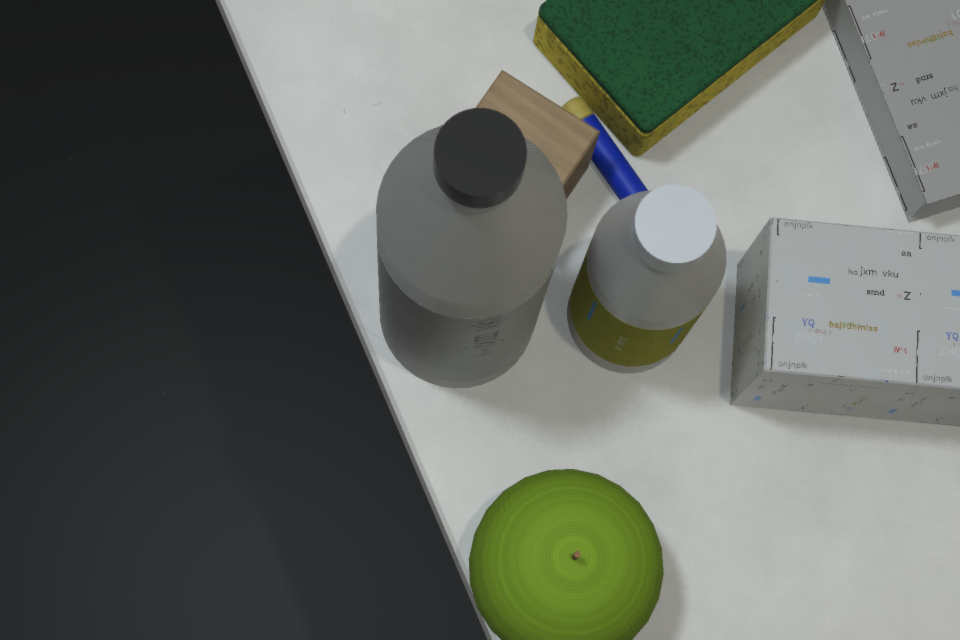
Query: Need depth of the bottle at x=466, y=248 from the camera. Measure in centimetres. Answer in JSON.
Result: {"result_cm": 59.1}
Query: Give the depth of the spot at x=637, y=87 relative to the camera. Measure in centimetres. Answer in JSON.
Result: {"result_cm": 75.4}
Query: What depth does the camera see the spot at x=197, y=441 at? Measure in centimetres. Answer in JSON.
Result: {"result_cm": 160.3}
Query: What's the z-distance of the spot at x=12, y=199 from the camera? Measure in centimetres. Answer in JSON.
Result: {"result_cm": 165.0}
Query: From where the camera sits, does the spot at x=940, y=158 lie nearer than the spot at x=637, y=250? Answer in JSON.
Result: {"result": false}
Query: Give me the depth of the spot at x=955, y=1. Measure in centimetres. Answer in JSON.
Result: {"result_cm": 78.0}
